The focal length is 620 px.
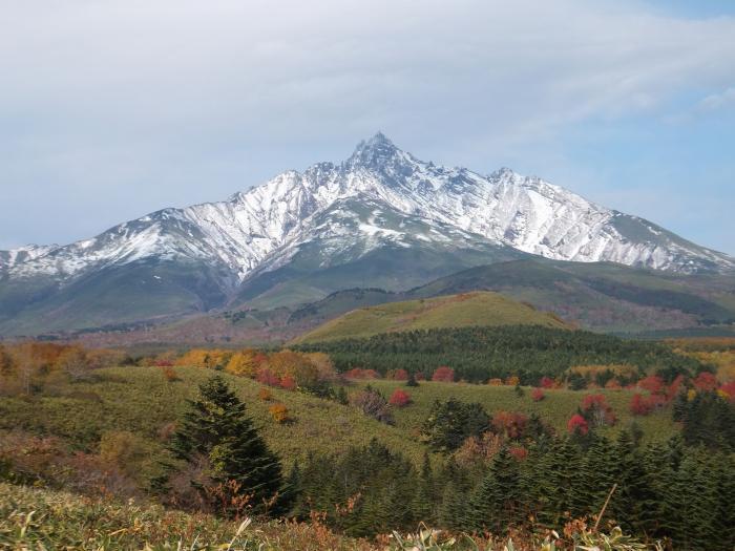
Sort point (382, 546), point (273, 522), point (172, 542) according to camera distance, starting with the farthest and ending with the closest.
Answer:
point (273, 522) → point (382, 546) → point (172, 542)

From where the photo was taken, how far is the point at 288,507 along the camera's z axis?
4641 cm

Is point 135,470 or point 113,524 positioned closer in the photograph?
point 113,524

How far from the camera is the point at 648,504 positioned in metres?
52.3

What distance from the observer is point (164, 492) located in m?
42.0

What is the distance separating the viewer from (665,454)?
63781 mm

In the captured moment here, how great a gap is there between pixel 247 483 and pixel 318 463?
40.1 metres

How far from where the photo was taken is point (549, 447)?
65.6 metres

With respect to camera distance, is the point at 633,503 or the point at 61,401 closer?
the point at 633,503

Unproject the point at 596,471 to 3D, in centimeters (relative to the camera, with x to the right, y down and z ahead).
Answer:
(1919, 1642, 5172)

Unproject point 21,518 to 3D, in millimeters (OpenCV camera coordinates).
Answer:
(-4251, 2993, 7598)

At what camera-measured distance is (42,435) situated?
6475 cm

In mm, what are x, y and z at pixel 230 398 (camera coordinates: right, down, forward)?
(-10028, 8991, 45250)

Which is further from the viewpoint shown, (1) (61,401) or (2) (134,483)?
(1) (61,401)

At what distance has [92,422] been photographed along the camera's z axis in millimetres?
75938

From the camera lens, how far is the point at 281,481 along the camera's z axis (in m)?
46.8

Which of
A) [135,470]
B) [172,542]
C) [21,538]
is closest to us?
[21,538]

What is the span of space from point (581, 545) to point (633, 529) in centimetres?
5118

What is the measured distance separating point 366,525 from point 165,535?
56139 mm

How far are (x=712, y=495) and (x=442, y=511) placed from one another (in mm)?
23691

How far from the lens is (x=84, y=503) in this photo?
12.0 meters

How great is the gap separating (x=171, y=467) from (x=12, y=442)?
11173mm

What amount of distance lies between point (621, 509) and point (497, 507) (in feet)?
34.6
